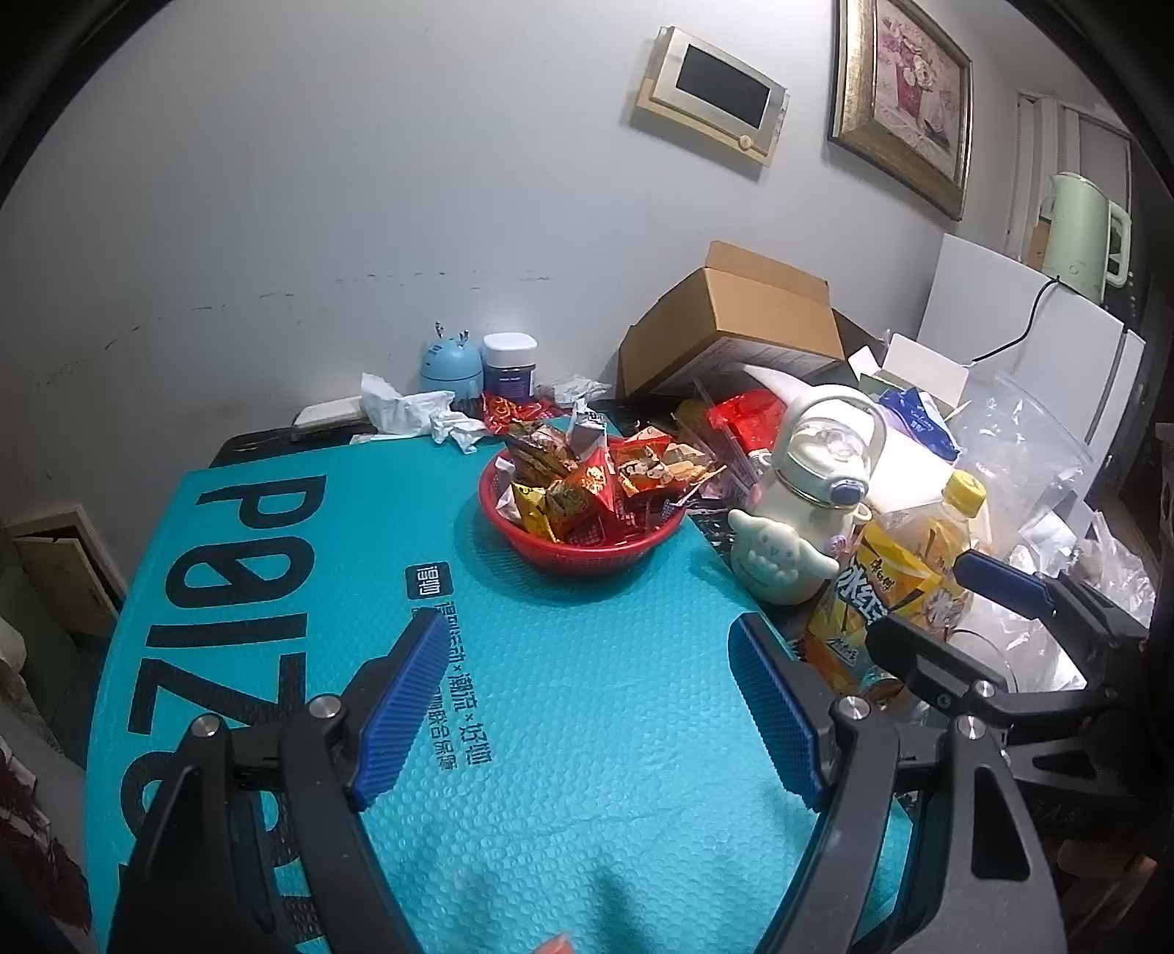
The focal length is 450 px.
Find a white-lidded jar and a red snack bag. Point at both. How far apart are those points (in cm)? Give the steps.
White-lidded jar: pixel (507, 352), depth ≈ 55.0 cm
Red snack bag: pixel (756, 412), depth ≈ 50.5 cm
Offset across the image ≈ 31.4 cm
Depth offset = 55.0 − 50.5 = 4.5 cm
Distance = √(offset across the image² + depth offset²) = √(31.4² + 4.5²) = 31.7 cm
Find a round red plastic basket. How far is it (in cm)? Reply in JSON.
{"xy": [577, 561], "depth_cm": 33.9}
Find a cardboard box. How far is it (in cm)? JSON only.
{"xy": [752, 310], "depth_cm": 47.0}
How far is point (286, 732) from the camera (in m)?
0.063
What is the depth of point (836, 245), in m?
0.652
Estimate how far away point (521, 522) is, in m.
0.382
